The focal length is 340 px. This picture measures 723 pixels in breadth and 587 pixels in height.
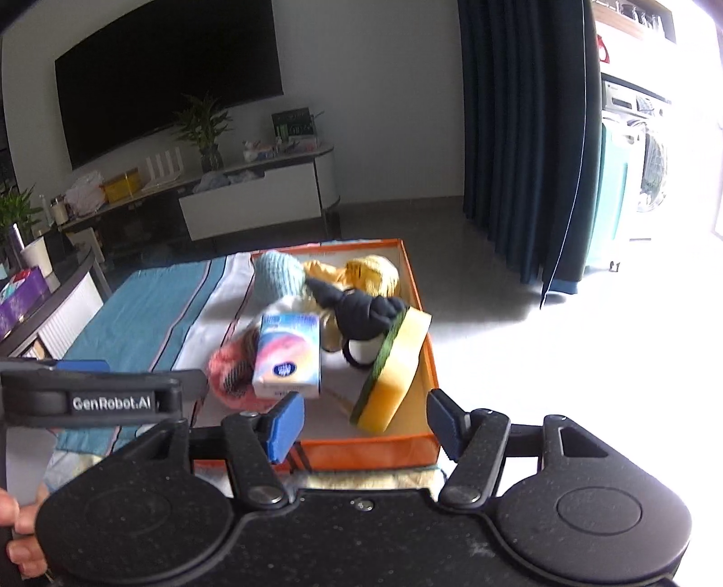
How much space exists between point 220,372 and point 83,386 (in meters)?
0.176

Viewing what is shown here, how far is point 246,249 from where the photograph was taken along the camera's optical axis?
1573 millimetres

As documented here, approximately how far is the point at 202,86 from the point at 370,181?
1019 millimetres

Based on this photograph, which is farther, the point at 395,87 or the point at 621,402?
the point at 395,87

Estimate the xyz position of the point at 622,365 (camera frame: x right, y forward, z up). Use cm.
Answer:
(76.8, 77.8, -14.4)

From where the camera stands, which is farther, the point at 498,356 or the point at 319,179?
the point at 319,179

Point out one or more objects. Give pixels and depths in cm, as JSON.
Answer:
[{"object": "teal knitted hat", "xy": [278, 278], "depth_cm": 40.9}, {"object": "tissue pack", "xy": [289, 352], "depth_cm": 26.5}, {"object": "black glove", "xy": [362, 312], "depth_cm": 29.6}, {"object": "orange box", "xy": [371, 445], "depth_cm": 23.0}]

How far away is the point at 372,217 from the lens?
5.610 ft

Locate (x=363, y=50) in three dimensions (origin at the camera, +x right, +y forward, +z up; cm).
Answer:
(0.1, 123.8, 127.2)

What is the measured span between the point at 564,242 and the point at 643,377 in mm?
486

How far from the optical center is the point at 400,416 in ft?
0.908

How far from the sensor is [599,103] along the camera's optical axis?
2.060ft

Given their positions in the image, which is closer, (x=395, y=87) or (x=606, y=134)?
(x=606, y=134)

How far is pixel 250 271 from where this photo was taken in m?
0.551

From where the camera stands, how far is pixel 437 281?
47.12 inches

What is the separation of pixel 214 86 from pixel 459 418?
1.758 metres

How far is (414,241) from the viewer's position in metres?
1.477

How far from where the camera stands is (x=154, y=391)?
5.37 inches
